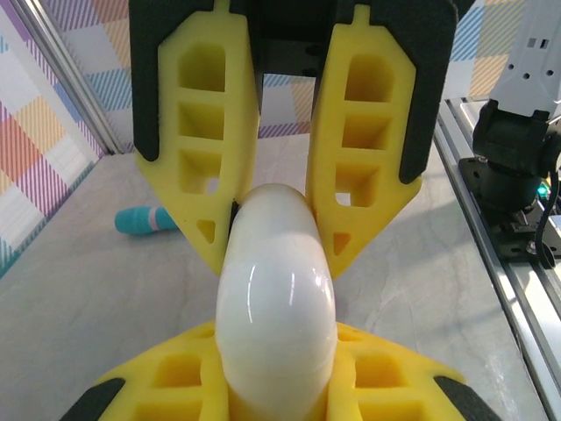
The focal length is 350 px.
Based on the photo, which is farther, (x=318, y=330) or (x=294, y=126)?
(x=294, y=126)

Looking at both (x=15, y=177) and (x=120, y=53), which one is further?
(x=120, y=53)

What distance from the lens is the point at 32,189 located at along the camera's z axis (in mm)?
651

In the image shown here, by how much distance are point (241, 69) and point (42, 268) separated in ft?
1.991

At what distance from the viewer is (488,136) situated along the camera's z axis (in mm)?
381

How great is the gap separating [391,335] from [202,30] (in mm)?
358

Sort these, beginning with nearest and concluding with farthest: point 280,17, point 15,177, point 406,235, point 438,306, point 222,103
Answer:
point 222,103
point 280,17
point 438,306
point 406,235
point 15,177

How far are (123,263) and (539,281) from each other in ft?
1.770

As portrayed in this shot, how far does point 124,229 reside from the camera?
542mm

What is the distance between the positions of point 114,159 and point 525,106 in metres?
0.760

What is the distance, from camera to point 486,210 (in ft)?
1.465

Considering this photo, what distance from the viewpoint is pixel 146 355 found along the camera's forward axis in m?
0.067

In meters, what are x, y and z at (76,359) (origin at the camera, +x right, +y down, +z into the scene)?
(-0.241, 0.178, 0.412)

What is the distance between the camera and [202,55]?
8.0cm

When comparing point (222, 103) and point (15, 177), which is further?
point (15, 177)

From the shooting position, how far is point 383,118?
0.262ft

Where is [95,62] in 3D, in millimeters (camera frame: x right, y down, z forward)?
(-385, -319, 732)

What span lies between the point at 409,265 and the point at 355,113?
0.380 m

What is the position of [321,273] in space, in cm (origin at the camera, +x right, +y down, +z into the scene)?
(0.8, 1.1, 6.2)

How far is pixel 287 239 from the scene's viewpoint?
0.215 feet

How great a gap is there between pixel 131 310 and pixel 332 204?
439mm

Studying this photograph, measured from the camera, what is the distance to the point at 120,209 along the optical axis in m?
0.629

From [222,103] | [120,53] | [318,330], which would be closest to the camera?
[318,330]
